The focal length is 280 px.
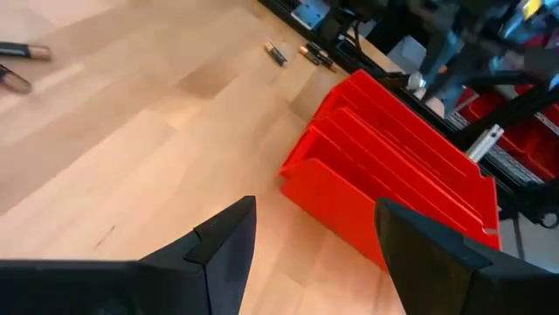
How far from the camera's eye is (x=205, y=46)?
0.44 metres

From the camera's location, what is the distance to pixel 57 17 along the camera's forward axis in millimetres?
350

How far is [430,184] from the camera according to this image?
367 mm

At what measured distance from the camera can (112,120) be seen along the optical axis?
0.32 m

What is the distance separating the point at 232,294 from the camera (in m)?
0.08

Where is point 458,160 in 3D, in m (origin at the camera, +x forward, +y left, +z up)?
(0.453, -0.284, 0.000)

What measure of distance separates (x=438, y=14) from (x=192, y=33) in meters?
0.34

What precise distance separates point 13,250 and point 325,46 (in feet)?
1.83

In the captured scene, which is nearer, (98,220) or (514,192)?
(98,220)

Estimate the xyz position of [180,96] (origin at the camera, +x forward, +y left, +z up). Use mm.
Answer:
(377, 136, 85)

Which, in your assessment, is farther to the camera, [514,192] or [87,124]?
[514,192]

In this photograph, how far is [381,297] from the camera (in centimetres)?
37.0

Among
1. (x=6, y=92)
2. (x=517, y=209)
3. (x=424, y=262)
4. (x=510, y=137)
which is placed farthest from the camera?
(x=510, y=137)

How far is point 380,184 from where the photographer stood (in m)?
0.40

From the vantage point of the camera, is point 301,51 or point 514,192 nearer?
point 301,51

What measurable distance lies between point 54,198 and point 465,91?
8.162 feet

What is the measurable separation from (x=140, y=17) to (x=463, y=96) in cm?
228.2

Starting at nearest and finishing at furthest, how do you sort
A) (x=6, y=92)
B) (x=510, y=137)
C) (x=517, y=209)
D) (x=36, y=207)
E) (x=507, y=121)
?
(x=36, y=207), (x=6, y=92), (x=507, y=121), (x=517, y=209), (x=510, y=137)

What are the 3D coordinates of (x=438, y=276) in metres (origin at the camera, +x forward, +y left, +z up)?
(0.067, -0.037, -0.028)

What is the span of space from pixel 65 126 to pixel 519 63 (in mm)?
463

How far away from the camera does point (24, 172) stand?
25.9cm

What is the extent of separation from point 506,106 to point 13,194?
28.18 inches

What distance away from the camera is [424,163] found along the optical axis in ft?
1.55
